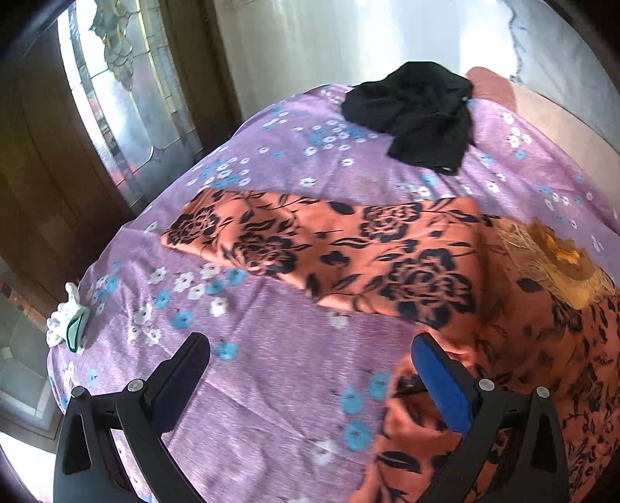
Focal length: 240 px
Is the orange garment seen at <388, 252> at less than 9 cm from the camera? no
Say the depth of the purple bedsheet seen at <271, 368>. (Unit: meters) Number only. 0.167
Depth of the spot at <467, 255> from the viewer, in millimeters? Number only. 149
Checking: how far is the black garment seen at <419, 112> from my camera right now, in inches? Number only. 12.4
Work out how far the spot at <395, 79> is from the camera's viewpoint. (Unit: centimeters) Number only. 39.7
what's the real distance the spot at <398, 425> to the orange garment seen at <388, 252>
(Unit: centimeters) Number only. 13.8
